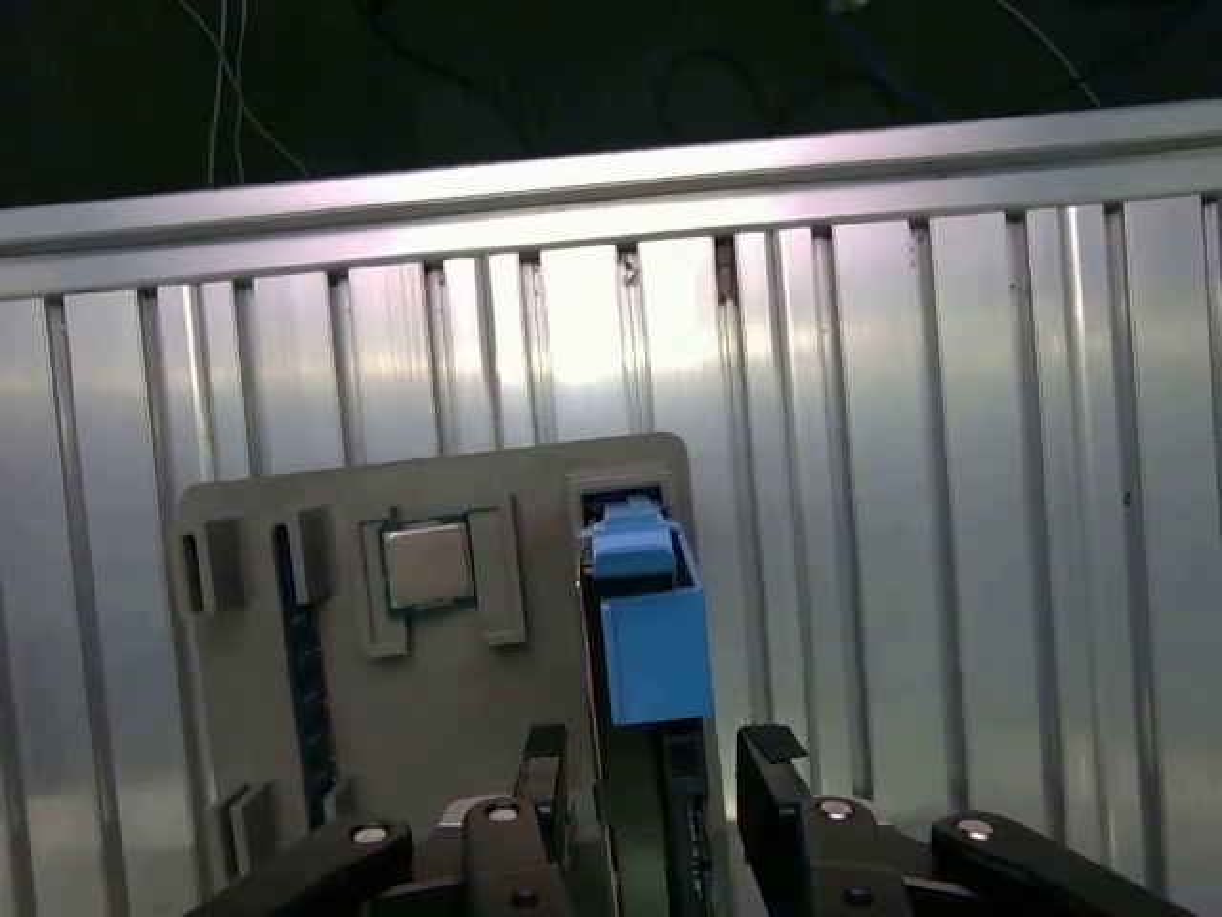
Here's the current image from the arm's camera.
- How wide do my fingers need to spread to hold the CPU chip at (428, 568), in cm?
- The CPU chip at (428, 568): about 3.3 cm.
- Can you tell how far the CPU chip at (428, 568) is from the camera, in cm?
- I'd estimate 29.6 cm.
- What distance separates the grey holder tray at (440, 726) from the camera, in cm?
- 30.6 cm, roughly.
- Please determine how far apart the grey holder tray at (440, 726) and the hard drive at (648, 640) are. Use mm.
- The distance is about 185 mm.
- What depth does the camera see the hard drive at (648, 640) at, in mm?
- It's 153 mm away.
